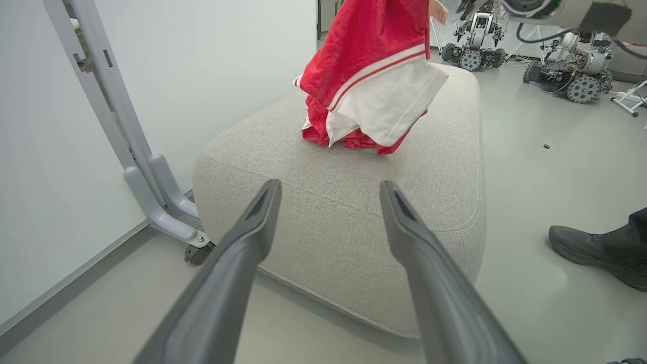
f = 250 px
**quick check: the clothing @ column 369, row 85 or the point at column 171, row 44 closer to cam?**
the clothing @ column 369, row 85

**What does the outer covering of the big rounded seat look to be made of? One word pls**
Fabric

**How far is the point at column 233, row 191 from where the picture was taken?**
44.8 centimeters

**Need depth of the point at column 120, row 338 from the camera.**
49.3 centimeters

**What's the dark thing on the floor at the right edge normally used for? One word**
Walking

**Seen from the camera, which is farther off, the point at column 254, row 72 or the point at column 368, row 301?**
the point at column 254, row 72

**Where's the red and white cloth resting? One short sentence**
It's on top of the light grey padded seat.

